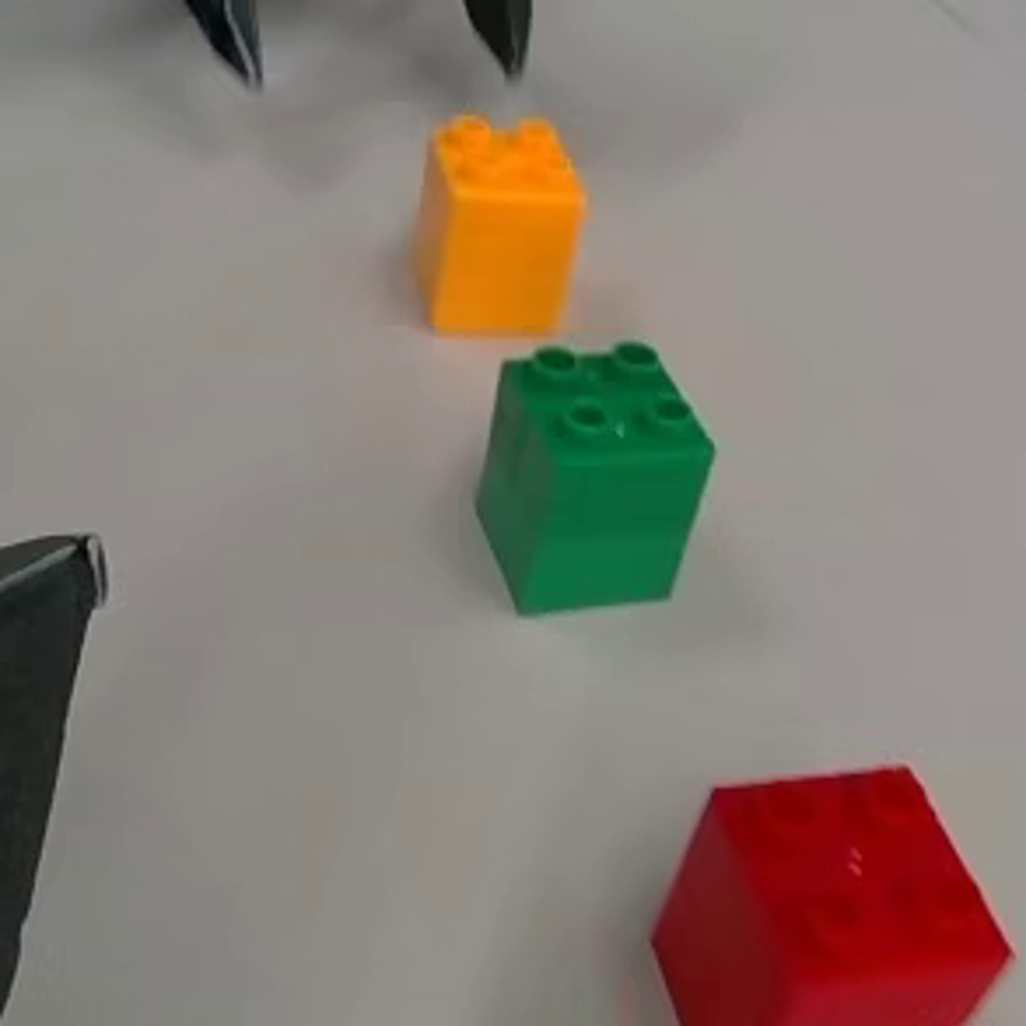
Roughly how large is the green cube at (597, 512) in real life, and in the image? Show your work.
Real size: about 4.7 cm
Opposite edges: (585, 352), (605, 606)
Size in pixels = sqrt((605 - 585)^2 + (606 - 352)^2) = 255 px
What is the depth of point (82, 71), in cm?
38.4
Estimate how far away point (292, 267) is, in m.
0.33
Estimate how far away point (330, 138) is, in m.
0.38
